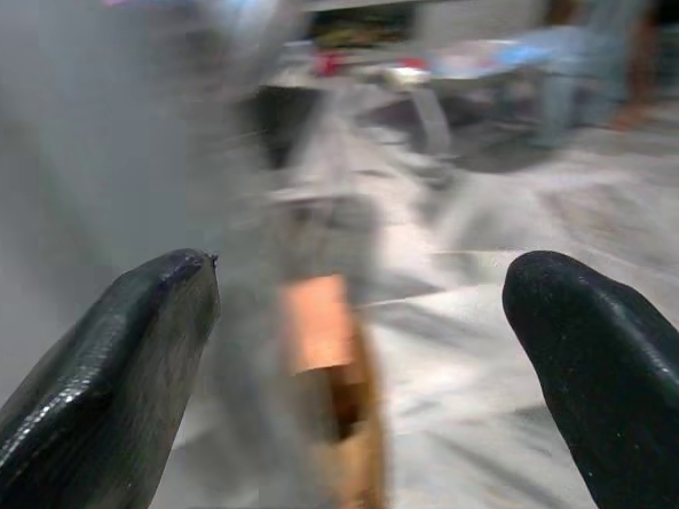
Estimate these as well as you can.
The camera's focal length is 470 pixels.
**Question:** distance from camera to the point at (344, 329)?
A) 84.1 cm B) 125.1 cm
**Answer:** A)

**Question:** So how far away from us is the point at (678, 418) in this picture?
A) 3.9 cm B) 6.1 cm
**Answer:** B)

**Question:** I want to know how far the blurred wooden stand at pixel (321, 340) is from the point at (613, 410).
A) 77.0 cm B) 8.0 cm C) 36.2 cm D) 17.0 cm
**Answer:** A)

